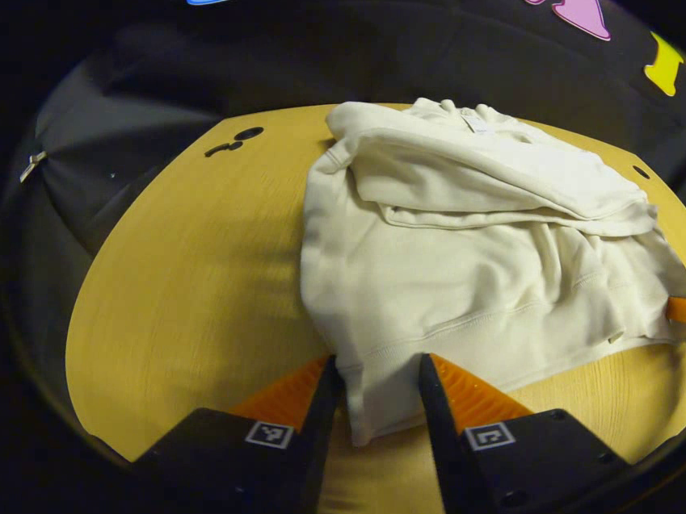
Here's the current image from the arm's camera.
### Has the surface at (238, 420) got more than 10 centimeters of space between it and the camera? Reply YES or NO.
NO.

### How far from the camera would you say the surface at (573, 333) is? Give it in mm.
111 millimeters from the camera.

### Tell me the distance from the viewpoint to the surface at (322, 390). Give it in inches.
3.9 inches, roughly.

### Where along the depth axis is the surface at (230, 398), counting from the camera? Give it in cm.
It's roughly 14.0 centimeters from the lens.

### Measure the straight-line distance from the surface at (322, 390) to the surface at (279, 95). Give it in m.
0.541 meters or so.

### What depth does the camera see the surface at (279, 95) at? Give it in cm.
It's roughly 40.9 centimeters from the lens.

